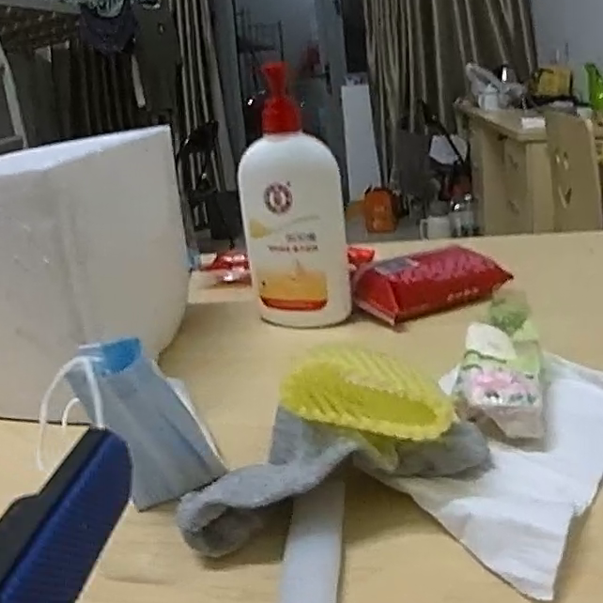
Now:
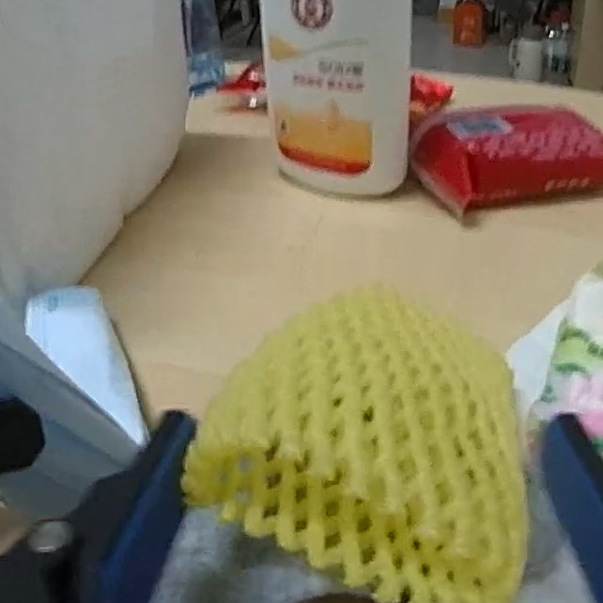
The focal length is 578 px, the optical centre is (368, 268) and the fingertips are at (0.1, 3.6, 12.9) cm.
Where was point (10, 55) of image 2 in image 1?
[100, 229]
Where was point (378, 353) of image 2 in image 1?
[363, 352]
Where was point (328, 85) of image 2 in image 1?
[293, 250]
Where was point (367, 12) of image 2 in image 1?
[316, 197]
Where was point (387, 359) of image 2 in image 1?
[369, 353]
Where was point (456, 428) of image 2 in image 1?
[410, 372]
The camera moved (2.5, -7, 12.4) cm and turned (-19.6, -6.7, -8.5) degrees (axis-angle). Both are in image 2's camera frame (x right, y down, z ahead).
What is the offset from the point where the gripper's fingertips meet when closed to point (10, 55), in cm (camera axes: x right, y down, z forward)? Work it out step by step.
In image 1: (100, 229)
Lens distortion: too large to triangulate
Estimated depth ≈ 17.5 cm
Right of the camera ≈ -13.4 cm
Down from the camera ≈ -8.0 cm
Offset = (right, down, depth) - fingertips = (-13.4, -8.0, 17.5) - (0.1, 3.6, 12.9) = (-13.5, -11.6, 4.6) cm
Between the fingers? no
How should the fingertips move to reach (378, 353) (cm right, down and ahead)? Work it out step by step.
In image 1: (363, 352)
Lens distortion: small
Without the rotation = (363, 352) rotated by (19.6, 6.7, 8.5) degrees = (434, 156)
Parallax in y = 156 - 353 = -197 px
Pixels from centre = 156 - 268 = -112 px
Depth = (focal length · move down - pixels from centre · move ahead) / parallax = (578 · (-7) - (-112) · 12.4) / (-197) = (-4046 - (-1388.8)) / (-197) = -2657.2 / (-197) = 13.5 cm
Right of the camera = (x - centre x) · depth / focal length = (378 - 368) · 13.5 / 578 = 0.2 cm
Down from the camera = (y - centre y) · depth / focal length = (353 - 268) · 13.5 / 578 = 2.0 cm
Offset = (right, down, depth) - fingertips = (0.2, 2.0, 13.5) - (0.1, 3.6, 12.9) = (0.1, -1.6, 0.6) cm
Between the fingers? maybe
